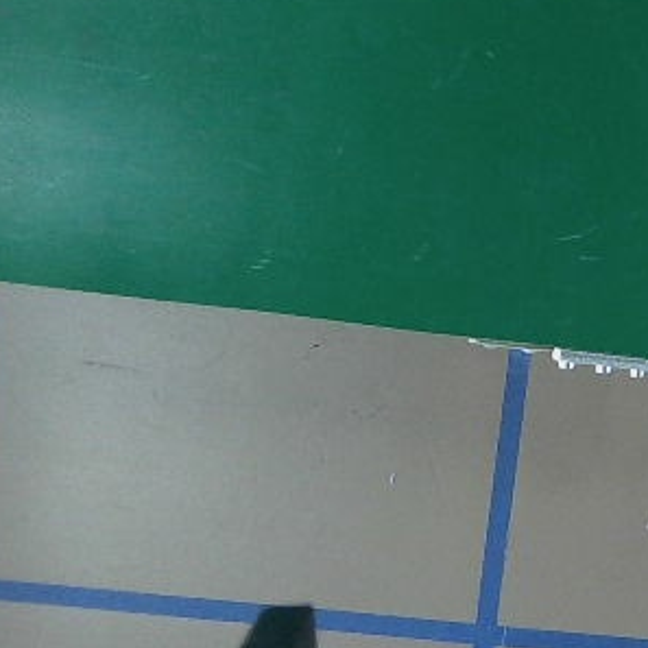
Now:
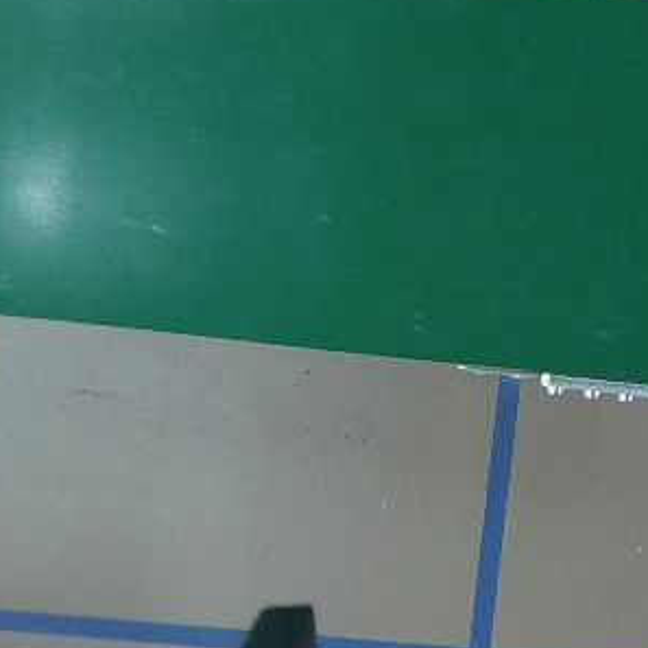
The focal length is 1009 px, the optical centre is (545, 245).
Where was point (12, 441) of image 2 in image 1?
[18, 412]
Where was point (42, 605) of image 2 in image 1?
[47, 576]
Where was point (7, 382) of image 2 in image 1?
[13, 352]
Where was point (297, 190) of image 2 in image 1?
[308, 160]
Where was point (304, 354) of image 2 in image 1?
[312, 327]
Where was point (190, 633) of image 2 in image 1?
[196, 606]
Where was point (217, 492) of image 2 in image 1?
[223, 464]
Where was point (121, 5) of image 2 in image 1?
out of view
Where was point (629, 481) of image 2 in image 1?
[637, 458]
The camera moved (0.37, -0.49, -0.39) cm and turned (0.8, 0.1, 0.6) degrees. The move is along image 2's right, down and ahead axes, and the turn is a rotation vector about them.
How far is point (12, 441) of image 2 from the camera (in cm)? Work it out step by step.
In image 1: (18, 412)
Lens distortion: small
Without the rotation = (18, 412) rotated by (-0.8, -0.1, -0.6) degrees = (16, 432)
Parallax in y = 432 - 441 = -9 px, too small to triangulate
Depth by eye ~ 46.0 cm
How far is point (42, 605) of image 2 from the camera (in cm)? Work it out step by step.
In image 1: (47, 576)
Lens distortion: small
Without the rotation = (47, 576) rotated by (-0.8, -0.1, -0.6) degrees = (46, 597)
Parallax in y = 597 - 605 = -8 px, too small to triangulate
Depth by eye ~ 46.8 cm
